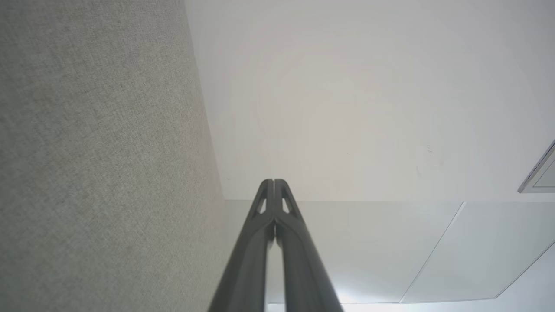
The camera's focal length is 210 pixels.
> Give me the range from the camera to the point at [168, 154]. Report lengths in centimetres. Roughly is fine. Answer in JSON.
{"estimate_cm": 25}
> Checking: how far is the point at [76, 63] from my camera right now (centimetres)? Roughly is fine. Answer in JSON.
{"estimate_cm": 14}
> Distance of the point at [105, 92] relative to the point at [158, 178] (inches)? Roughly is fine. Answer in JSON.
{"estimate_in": 4}
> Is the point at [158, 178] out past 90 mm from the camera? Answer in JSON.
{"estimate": true}
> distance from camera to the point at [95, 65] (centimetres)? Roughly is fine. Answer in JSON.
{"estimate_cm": 15}
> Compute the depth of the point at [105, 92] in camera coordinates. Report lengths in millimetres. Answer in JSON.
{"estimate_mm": 160}
